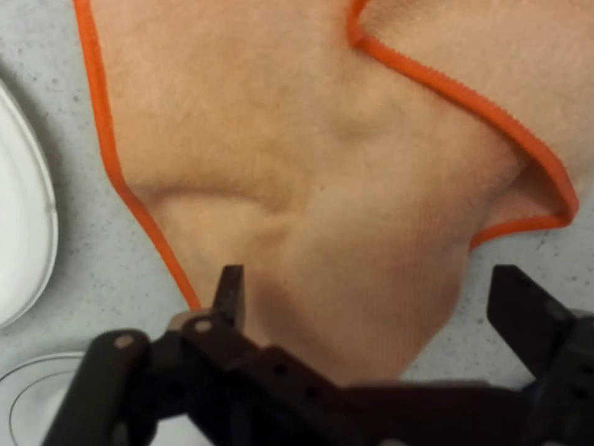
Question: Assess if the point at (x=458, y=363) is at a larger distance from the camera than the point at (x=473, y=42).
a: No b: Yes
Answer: b

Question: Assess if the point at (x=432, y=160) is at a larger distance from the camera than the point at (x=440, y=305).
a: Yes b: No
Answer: b

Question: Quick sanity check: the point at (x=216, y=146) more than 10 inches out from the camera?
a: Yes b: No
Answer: b

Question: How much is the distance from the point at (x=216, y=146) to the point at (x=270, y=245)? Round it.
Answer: 2 inches

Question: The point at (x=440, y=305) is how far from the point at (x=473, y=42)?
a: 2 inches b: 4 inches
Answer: b

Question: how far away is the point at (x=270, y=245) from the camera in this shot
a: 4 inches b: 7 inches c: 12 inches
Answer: b

